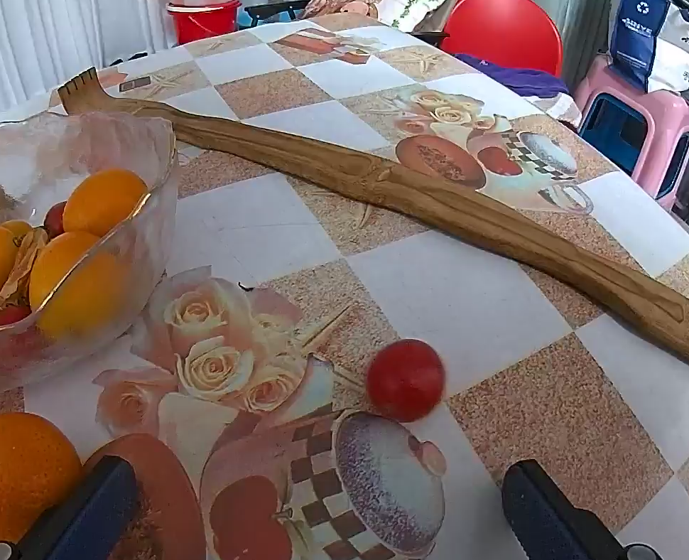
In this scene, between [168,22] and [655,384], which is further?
[168,22]

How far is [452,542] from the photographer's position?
9.6cm

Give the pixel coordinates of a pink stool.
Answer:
[641, 126]

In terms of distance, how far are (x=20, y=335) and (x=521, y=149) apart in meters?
0.244

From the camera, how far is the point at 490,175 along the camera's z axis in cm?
20.9

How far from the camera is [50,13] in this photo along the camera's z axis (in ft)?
4.473

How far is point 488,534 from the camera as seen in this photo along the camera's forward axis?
98 mm

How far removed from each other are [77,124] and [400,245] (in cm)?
14.7

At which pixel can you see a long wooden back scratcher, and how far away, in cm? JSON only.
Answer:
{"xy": [421, 205], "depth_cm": 17.4}

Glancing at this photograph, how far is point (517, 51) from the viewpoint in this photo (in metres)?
0.903

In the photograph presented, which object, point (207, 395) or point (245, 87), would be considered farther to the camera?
point (245, 87)

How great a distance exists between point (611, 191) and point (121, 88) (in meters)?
0.342

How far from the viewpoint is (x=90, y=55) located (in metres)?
1.616

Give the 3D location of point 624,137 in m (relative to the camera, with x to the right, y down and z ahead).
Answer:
(0.894, -0.482, 1.146)

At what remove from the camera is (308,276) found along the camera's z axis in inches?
6.16

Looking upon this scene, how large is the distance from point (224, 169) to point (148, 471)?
145 millimetres

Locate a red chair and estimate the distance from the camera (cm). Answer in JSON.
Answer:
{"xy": [506, 26], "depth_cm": 87.1}

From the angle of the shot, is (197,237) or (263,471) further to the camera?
(197,237)

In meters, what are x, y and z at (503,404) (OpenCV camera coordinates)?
(0.049, 0.037, 0.125)

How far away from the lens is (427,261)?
164 mm
